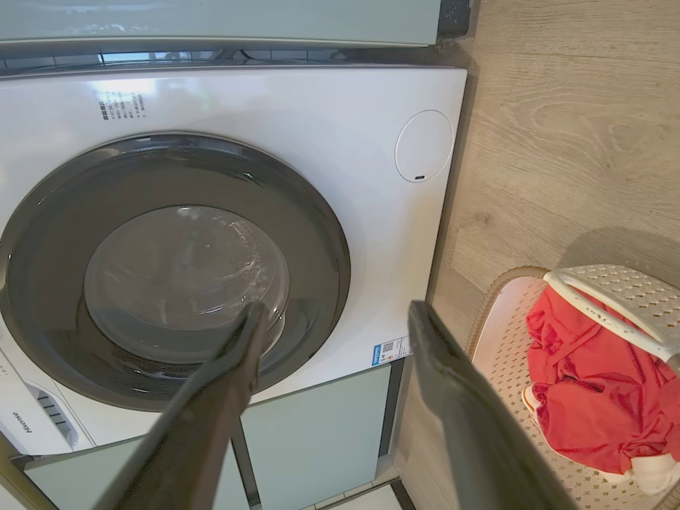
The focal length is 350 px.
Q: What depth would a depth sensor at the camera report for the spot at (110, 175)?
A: 407 mm
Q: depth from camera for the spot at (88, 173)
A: 394 mm
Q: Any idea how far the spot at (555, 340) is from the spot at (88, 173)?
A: 586 mm
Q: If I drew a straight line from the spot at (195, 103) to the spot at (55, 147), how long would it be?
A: 172 mm
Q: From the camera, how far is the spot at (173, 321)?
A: 582 mm
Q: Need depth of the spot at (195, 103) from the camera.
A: 428 mm
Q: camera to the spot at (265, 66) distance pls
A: 445 mm
